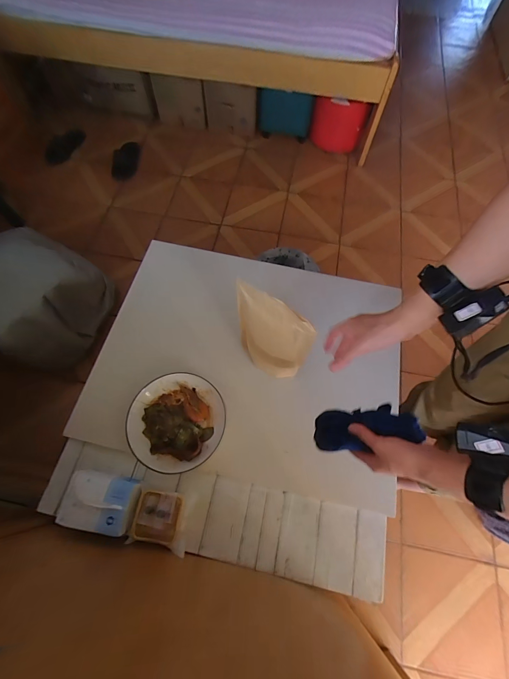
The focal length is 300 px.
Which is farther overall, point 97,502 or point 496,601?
point 496,601

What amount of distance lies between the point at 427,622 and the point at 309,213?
1627mm

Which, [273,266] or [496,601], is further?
[496,601]

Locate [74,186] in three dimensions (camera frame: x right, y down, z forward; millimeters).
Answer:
(-879, -748, 1448)

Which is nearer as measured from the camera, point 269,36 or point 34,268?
point 34,268

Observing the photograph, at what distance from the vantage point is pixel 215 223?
4.800 ft

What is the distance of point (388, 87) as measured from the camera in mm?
1294

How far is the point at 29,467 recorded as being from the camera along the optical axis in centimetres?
99.1

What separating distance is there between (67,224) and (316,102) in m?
1.32

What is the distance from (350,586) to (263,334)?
0.50 m

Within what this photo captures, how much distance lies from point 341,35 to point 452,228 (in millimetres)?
958

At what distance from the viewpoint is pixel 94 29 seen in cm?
118.2

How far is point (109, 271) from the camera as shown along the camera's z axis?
4.109ft

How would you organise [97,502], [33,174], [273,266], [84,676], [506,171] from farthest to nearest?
[506,171], [33,174], [273,266], [97,502], [84,676]

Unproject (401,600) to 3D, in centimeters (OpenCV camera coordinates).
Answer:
(44.9, 79.9, 90.7)

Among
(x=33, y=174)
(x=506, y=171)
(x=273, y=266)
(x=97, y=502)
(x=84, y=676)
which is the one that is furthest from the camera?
(x=506, y=171)

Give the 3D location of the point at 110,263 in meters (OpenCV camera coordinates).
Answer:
(-0.619, -0.326, 1.276)

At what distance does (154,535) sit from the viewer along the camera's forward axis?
0.56 m

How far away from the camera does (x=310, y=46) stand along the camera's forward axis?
3.997ft

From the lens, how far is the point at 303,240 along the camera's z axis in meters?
1.44

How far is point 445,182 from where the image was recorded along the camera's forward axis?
5.283 feet

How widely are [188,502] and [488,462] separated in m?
0.51

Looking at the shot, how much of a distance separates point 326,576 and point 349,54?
1.80m
